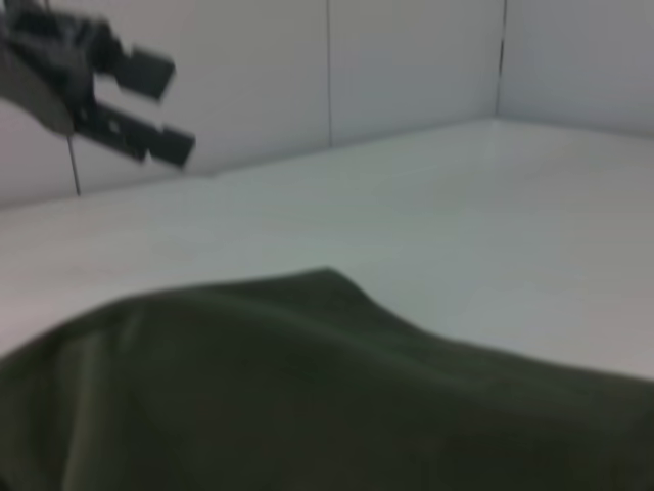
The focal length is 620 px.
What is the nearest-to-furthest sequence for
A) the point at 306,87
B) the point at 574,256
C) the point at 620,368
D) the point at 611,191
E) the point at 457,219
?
the point at 620,368, the point at 574,256, the point at 457,219, the point at 611,191, the point at 306,87

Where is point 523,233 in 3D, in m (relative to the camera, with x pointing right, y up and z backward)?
(0.181, 0.014, -0.590)

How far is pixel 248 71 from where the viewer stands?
0.834m

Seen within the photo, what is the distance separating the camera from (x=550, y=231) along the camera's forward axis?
0.592m

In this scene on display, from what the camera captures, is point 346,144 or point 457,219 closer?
point 457,219

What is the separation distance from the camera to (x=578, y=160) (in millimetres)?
874

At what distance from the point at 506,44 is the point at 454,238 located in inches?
26.19

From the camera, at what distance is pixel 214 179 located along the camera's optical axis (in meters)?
0.815

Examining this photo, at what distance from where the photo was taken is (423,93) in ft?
3.419

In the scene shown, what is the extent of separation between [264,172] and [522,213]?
1.179ft

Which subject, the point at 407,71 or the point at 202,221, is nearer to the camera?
the point at 202,221

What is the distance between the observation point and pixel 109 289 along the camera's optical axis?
0.481 m

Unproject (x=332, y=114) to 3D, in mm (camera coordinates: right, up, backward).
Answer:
(-1, 203, -939)

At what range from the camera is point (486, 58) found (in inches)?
43.71

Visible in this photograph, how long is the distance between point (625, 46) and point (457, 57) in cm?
26.1

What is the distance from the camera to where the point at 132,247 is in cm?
57.4

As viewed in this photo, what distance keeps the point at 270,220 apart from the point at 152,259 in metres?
0.141

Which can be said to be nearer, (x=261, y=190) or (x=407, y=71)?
(x=261, y=190)

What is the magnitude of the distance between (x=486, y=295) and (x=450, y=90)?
69.5 centimetres

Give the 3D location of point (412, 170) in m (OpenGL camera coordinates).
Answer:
(0.108, 0.106, -0.845)

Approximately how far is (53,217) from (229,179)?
0.746 feet

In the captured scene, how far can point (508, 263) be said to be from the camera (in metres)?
0.520

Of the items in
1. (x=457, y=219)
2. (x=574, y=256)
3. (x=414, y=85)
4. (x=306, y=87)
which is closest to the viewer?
(x=574, y=256)
